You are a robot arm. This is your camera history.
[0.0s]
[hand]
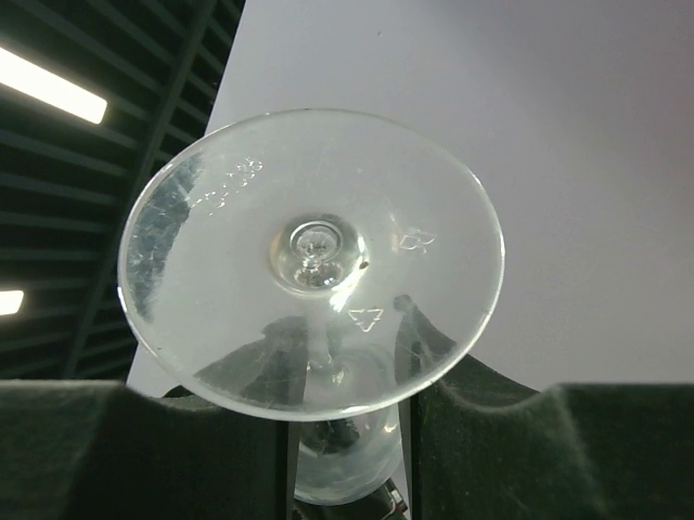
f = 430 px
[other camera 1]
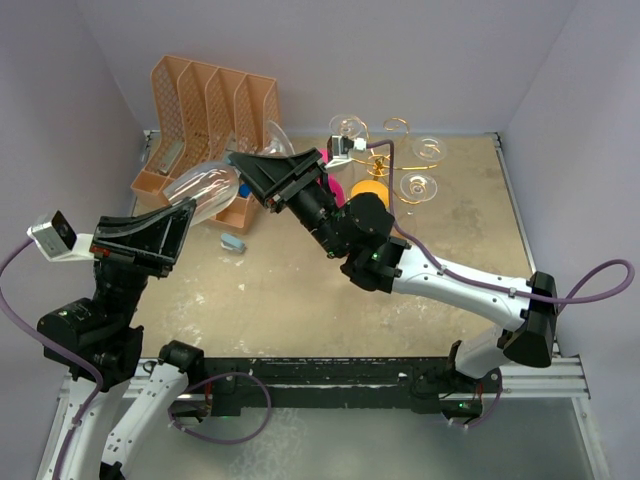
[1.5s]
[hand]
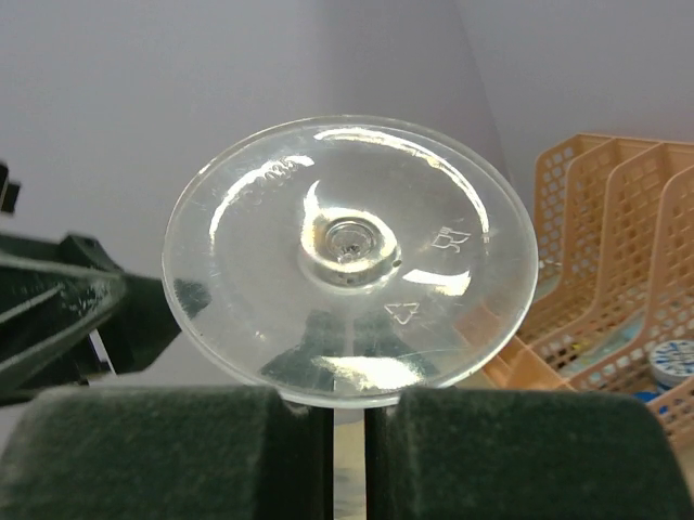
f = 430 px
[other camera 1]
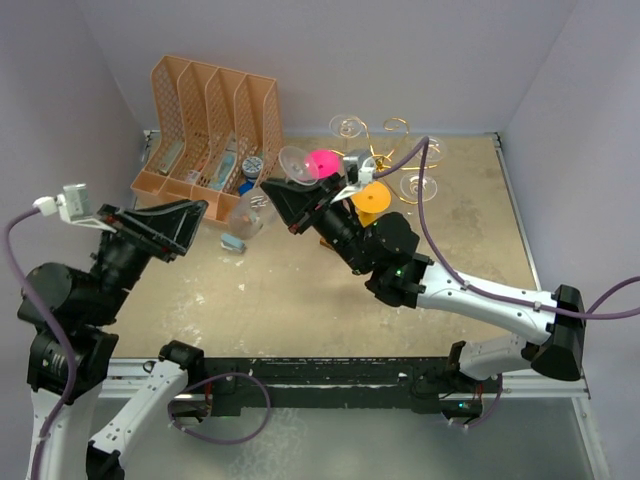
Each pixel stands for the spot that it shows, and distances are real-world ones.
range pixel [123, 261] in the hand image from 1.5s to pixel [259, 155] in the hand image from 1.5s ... 0.57 m
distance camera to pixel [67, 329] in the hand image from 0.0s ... 2.32 m
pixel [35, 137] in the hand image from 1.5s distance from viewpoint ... 0.52 m
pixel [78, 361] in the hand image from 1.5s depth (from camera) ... 0.22 m
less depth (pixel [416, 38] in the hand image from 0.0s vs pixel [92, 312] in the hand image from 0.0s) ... Pixel [416, 38] in the hand image from 0.0s
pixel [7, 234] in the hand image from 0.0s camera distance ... 1.77 m
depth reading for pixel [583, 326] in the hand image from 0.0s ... 0.56 m
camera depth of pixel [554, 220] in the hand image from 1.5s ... 0.70 m
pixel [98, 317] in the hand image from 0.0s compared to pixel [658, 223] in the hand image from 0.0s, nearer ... Pixel [658, 223] in the hand image from 0.0s
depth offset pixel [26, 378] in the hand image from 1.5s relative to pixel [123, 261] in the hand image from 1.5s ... -0.41 m
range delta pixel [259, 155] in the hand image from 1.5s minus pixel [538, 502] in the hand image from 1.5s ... 0.08 m
